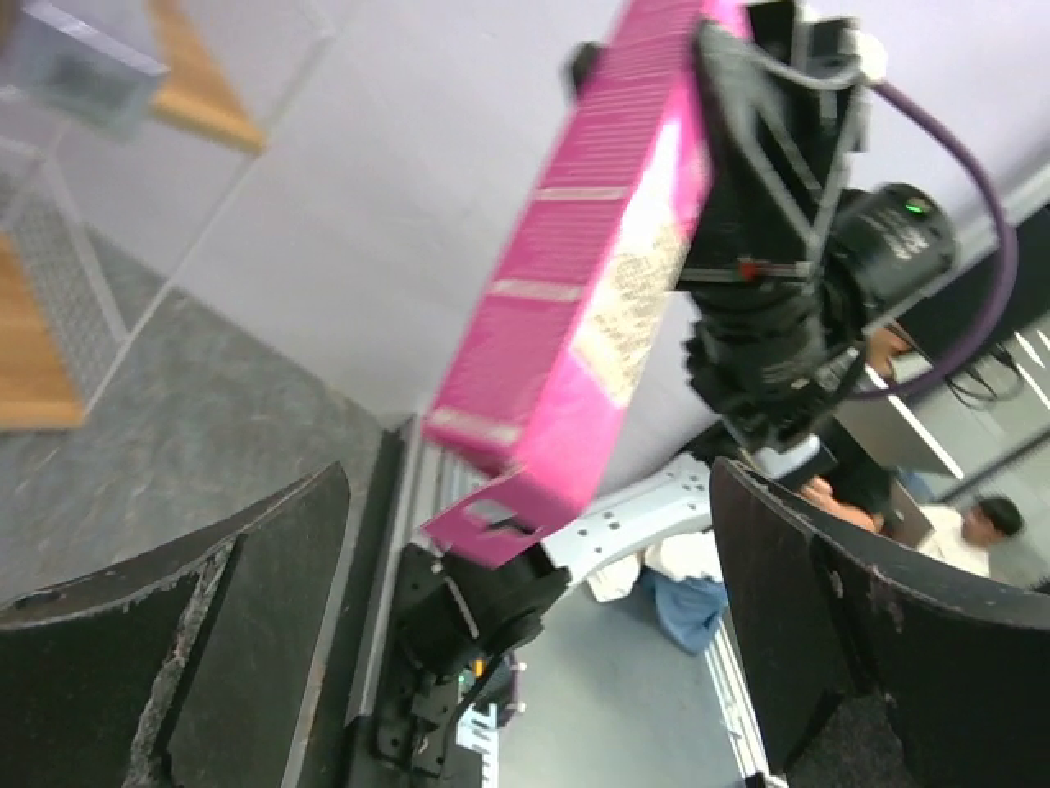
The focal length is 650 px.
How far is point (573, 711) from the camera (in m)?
0.62
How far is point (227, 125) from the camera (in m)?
0.34
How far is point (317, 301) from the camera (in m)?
0.67
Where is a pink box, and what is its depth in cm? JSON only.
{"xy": [545, 373], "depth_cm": 13.1}
